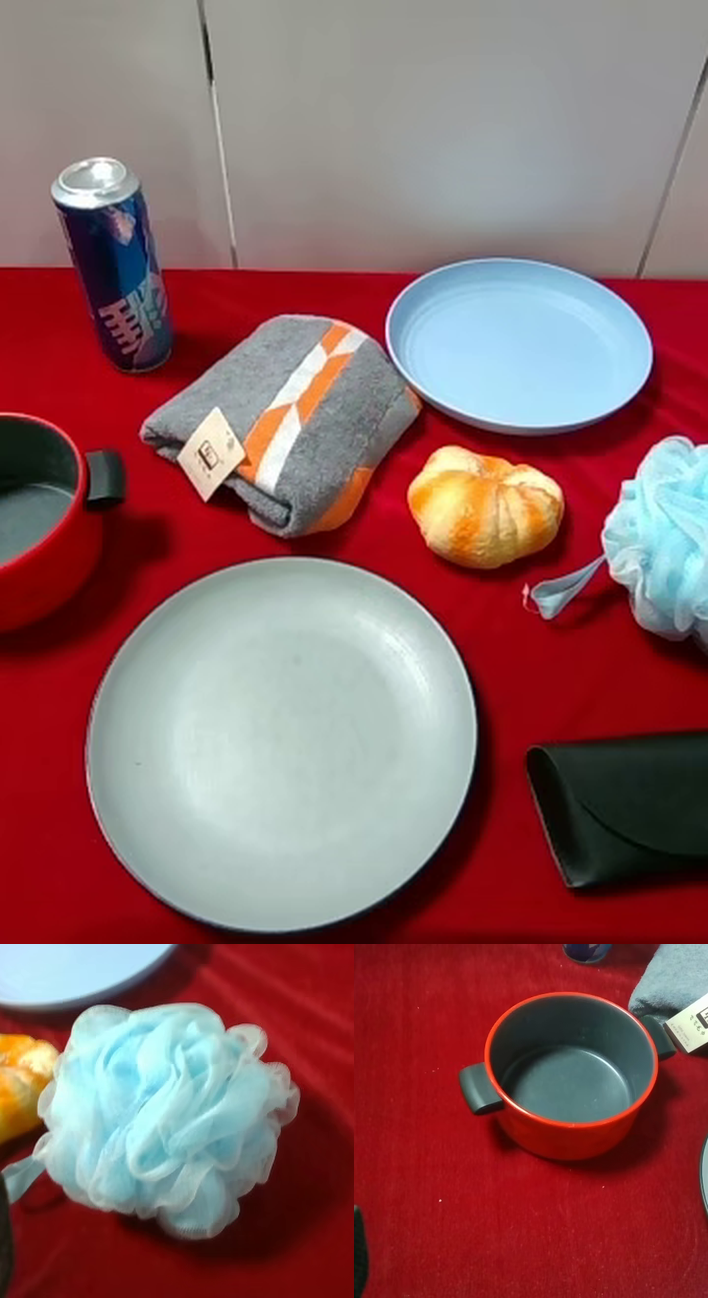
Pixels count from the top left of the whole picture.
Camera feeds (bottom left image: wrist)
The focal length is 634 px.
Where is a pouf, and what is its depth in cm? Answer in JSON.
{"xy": [165, 1115], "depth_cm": 33.0}
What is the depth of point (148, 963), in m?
0.50
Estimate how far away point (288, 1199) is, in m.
0.40
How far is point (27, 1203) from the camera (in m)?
0.42
